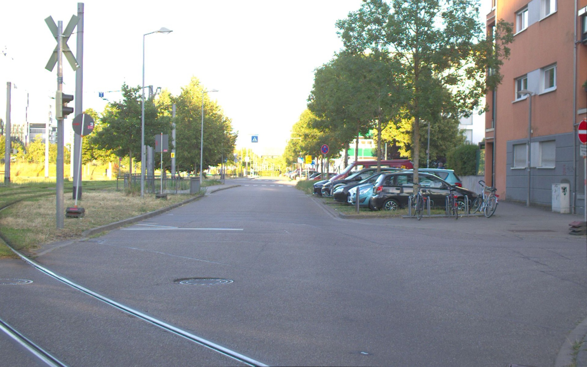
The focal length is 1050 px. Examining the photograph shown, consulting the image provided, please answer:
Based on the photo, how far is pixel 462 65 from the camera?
33219 millimetres

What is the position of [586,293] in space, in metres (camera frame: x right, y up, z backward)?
(3.84, -1.47, -13.61)

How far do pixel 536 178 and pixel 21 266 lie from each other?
30.4 metres

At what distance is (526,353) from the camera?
9.13 m

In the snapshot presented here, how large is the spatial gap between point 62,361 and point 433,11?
30.3 metres

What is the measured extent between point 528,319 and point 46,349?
5.21 m

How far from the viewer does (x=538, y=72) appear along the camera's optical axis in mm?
42058

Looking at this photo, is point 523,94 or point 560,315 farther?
point 523,94

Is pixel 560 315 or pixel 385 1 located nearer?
pixel 560 315

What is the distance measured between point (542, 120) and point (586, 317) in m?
30.7

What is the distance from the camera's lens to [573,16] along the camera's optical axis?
37.0m

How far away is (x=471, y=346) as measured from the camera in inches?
366

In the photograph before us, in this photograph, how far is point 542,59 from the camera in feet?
136

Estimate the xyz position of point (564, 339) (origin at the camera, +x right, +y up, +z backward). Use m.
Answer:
(2.59, -1.50, -9.92)

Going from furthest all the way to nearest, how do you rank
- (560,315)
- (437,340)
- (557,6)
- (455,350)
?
(557,6)
(560,315)
(437,340)
(455,350)

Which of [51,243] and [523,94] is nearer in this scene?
[51,243]

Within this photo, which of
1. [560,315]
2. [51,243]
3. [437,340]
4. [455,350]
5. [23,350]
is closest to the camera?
[23,350]

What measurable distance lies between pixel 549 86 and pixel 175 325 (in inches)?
1280

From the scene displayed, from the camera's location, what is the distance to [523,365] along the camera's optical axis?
8623 millimetres

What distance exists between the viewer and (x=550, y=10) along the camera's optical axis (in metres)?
40.3

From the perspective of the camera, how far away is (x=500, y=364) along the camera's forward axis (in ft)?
28.0

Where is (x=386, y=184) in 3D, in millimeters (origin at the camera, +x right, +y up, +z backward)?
(3356, -164, -37103)

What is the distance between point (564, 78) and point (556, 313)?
28.2 meters
